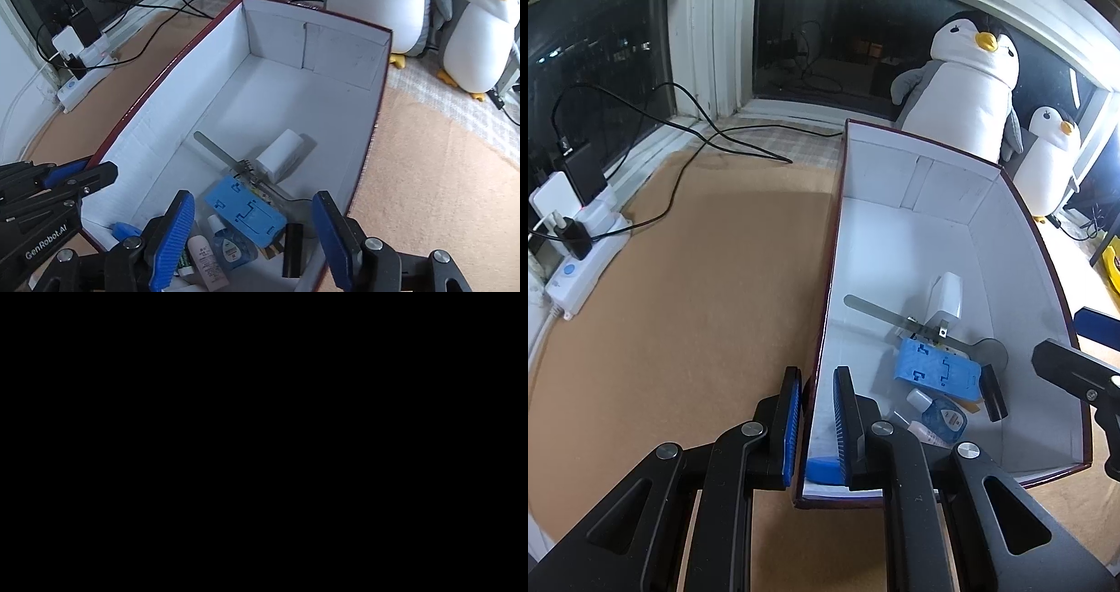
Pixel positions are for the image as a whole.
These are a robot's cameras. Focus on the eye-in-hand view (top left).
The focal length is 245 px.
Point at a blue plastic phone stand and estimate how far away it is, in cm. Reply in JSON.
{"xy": [245, 215], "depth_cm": 21.6}
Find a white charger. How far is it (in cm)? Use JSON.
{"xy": [281, 155], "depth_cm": 22.7}
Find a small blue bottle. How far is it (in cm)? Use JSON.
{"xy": [229, 249], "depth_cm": 20.0}
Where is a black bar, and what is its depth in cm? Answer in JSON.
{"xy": [293, 251], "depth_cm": 19.8}
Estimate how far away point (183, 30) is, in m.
0.417
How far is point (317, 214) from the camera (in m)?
0.105
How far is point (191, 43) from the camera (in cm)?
22.9
